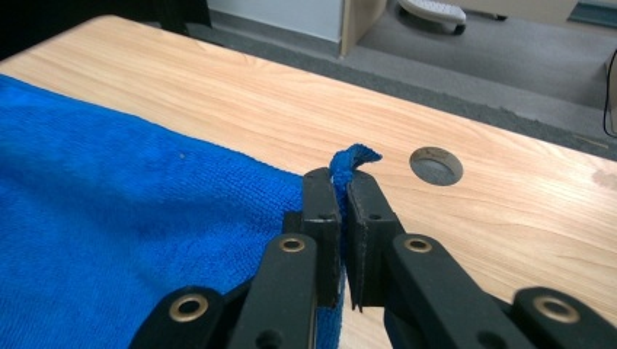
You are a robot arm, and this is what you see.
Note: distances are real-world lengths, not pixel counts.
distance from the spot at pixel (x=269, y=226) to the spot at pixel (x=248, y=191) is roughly 1.4 cm
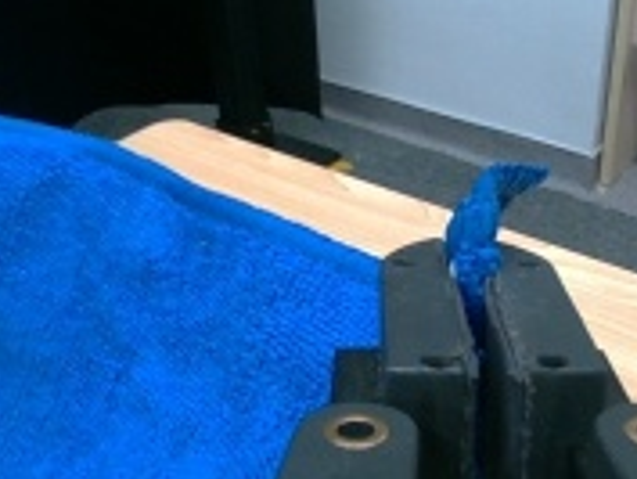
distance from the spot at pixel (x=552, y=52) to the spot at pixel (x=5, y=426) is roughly 157.0 cm
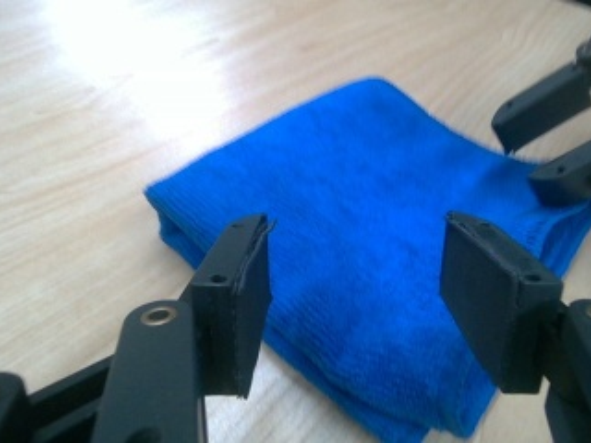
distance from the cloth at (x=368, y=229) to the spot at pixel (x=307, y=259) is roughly 3.3 cm
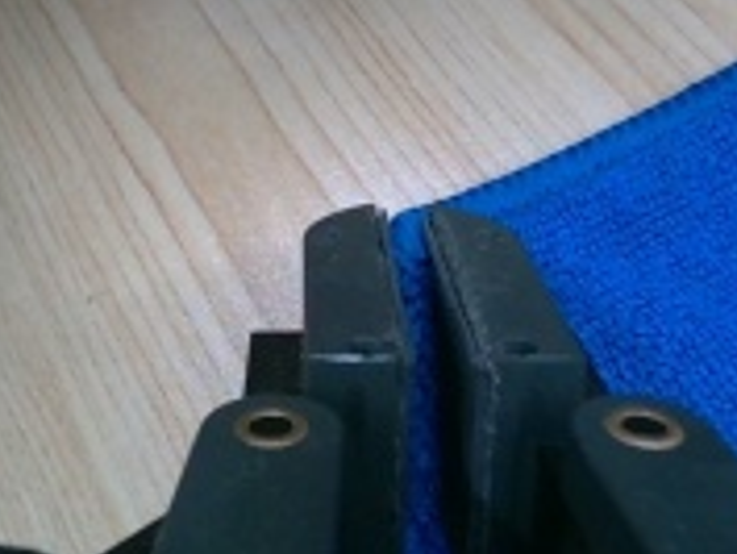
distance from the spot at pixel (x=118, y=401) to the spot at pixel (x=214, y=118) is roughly 4.9 cm
